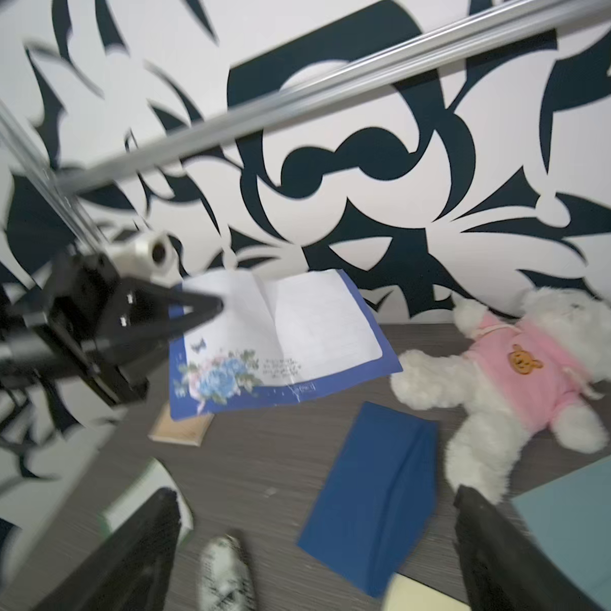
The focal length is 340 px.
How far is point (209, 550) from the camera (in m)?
0.452
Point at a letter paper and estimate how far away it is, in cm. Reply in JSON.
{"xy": [276, 339], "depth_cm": 26.9}
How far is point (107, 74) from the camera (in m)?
0.539
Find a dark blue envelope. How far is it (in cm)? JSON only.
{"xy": [375, 502], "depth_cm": 45.2}
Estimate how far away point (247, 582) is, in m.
0.422
